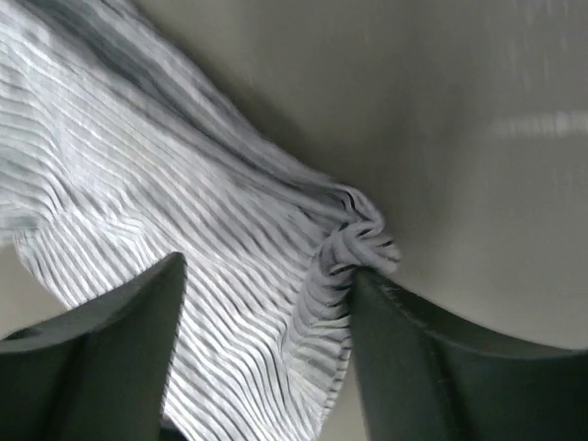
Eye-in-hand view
1. How far forward along the gripper's axis does the striped cloth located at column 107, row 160 sit relative to the gripper's fingertips?
a: 0.8 inches
b: 1.3 inches
b: 1.3 inches
2. Would you say the striped cloth is left or right of the gripper?
a: left
b: right
a: left
